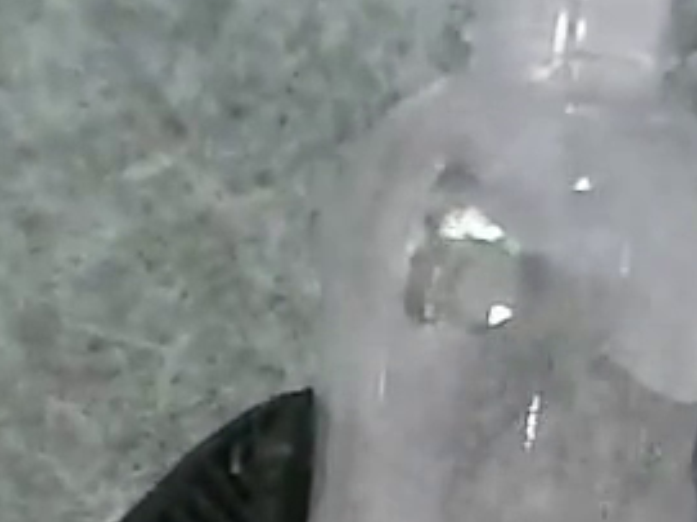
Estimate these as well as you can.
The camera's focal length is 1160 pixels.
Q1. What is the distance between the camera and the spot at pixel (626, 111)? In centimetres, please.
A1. 11.8 centimetres

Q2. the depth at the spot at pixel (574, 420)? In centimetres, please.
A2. 12.6 centimetres

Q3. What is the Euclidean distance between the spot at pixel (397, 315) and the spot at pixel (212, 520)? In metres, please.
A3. 0.028 metres

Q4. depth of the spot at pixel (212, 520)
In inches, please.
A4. 4.3 inches

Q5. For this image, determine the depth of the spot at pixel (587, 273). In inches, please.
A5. 4.8 inches

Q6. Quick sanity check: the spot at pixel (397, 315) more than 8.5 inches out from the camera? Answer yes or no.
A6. no

